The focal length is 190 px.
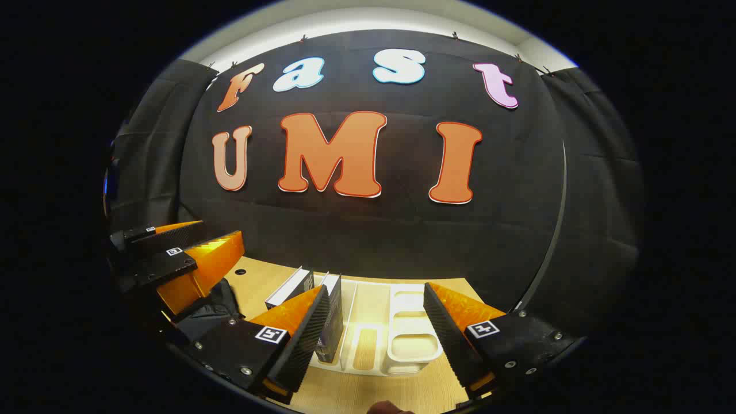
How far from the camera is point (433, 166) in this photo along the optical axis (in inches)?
20.05

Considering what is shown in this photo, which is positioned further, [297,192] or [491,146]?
[297,192]

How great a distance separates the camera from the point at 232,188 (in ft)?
2.080

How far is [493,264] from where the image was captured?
1.935 ft

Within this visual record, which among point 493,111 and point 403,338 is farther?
point 493,111

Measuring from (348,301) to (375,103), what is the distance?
0.625 m

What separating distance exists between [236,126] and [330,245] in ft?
2.259

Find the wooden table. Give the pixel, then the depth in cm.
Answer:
(259, 276), 61.9 cm

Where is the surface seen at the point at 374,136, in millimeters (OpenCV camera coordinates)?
(15, -251, 499)

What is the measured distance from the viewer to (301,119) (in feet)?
1.656

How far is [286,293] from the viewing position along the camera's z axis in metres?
0.264

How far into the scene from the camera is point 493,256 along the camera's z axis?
580mm

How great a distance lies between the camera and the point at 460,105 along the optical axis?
1.415 ft

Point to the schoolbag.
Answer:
[210, 310]

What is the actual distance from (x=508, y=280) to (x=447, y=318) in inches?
32.39

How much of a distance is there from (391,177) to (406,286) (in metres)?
0.343

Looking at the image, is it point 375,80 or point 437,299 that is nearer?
point 437,299

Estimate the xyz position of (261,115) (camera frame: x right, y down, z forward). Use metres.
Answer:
(-0.403, -0.411, 0.516)

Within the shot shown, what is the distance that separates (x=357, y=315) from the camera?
0.415 metres
